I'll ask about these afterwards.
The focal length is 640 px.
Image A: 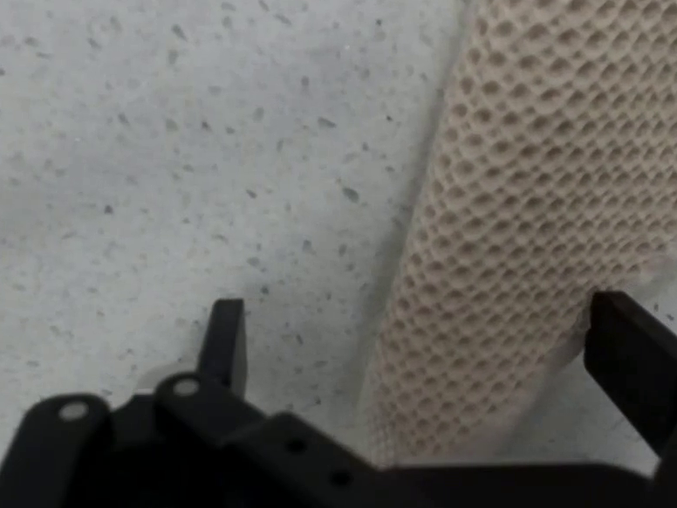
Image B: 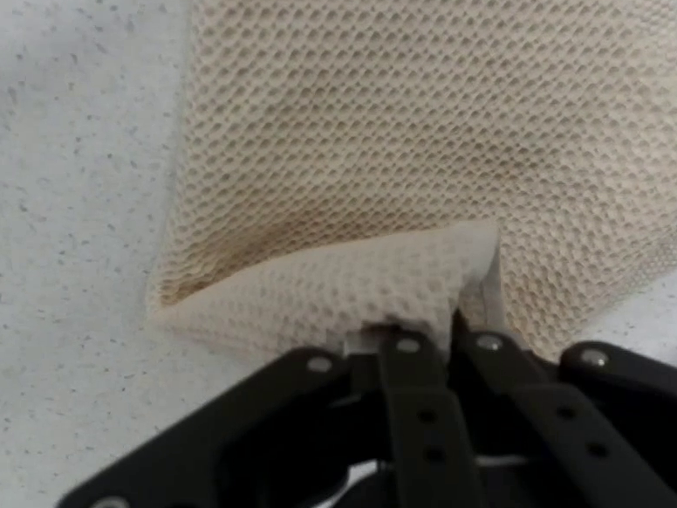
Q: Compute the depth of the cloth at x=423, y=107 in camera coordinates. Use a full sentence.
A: Seen from the camera, the cloth at x=423, y=107 lies at a depth of 22.8 cm.
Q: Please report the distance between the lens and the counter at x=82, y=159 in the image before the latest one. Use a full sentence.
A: The scene depth at the counter at x=82, y=159 in the image before the latest one is 15.4 cm.
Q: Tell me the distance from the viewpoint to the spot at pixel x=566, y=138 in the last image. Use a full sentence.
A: Looking through the camera, the spot at pixel x=566, y=138 in the last image is about 23.9 cm away.
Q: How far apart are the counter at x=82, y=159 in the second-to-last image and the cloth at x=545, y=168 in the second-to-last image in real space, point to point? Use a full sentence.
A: The actual distance between the counter at x=82, y=159 in the second-to-last image and the cloth at x=545, y=168 in the second-to-last image is close to 11.0 cm.
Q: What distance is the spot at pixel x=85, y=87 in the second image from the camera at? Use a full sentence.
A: The estimated depth of the spot at pixel x=85, y=87 in the second image from the camera is 21.1 cm.
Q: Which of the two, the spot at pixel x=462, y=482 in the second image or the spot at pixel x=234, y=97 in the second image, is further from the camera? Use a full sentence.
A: Of the pair the spot at pixel x=462, y=482 in the second image and the spot at pixel x=234, y=97 in the second image, the one farther out is the spot at pixel x=234, y=97 in the second image.
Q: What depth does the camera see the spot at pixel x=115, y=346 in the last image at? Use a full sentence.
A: The distance from the camera to the spot at pixel x=115, y=346 in the last image is 27.2 cm.
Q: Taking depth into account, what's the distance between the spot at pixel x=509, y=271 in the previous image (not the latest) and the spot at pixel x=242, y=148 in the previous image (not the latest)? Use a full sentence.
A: The vector from the spot at pixel x=509, y=271 in the previous image (not the latest) to the spot at pixel x=242, y=148 in the previous image (not the latest) has a length of 7.2 cm.
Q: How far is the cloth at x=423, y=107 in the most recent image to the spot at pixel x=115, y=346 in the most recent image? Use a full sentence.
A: The distance of the cloth at x=423, y=107 in the most recent image from the spot at pixel x=115, y=346 in the most recent image is about 16.3 cm.
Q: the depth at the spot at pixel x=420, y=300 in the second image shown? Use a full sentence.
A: Looking through the camera, the spot at pixel x=420, y=300 in the second image shown is about 14.5 cm away.
